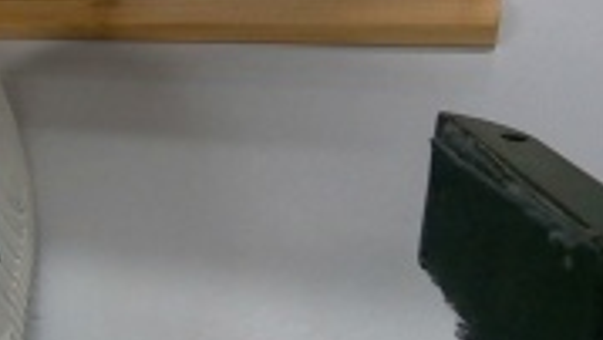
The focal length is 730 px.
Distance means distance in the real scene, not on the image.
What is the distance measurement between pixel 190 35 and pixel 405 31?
8.8 centimetres

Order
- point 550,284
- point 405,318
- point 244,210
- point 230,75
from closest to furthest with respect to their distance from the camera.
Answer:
point 550,284 < point 405,318 < point 244,210 < point 230,75

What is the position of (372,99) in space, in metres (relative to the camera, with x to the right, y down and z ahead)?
(0.023, -0.025, 0.268)

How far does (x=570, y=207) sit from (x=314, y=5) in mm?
222

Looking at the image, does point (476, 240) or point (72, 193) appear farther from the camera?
point (72, 193)

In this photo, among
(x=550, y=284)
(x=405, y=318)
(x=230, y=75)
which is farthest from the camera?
(x=230, y=75)

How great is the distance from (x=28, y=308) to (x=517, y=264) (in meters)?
0.173

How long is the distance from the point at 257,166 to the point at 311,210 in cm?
2.8

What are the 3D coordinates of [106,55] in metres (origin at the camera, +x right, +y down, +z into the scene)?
(-0.085, -0.050, 0.310)

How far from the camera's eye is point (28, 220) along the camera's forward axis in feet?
0.787

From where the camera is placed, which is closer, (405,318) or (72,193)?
(405,318)

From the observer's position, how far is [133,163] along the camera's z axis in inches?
10.31

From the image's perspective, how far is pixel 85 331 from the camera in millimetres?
215

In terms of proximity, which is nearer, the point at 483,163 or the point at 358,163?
the point at 483,163

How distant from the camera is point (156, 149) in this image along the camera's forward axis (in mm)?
265

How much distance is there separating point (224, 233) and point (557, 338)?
0.159 m

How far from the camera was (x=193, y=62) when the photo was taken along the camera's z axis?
11.69 inches

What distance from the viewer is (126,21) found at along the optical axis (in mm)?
310

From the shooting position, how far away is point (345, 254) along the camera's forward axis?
8.83 inches

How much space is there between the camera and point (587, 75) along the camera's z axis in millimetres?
262

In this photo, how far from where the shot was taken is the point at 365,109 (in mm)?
265

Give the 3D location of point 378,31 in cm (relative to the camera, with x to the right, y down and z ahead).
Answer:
(2.7, -5.2, 28.3)

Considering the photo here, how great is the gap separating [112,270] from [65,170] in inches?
2.13
